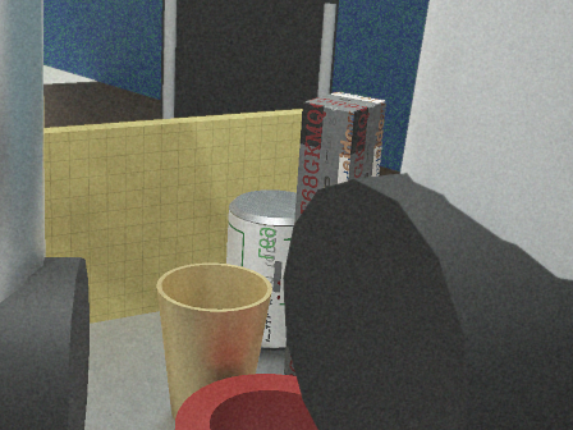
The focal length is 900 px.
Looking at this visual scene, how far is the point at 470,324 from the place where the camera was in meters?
0.254

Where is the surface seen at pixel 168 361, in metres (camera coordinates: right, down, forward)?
(-0.077, 0.096, 0.583)

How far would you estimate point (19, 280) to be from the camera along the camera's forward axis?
0.406 metres

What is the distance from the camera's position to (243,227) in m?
0.671

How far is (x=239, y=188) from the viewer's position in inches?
39.71

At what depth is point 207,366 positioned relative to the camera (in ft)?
1.855

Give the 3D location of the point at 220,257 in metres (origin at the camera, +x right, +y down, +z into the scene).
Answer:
(-0.076, 0.049, 1.026)

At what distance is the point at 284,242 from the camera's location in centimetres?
66.6

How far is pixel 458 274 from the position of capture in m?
0.258

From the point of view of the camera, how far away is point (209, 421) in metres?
0.517

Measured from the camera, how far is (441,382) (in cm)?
26.3

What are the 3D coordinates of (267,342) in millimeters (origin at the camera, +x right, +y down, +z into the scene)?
(-14, 98, 694)
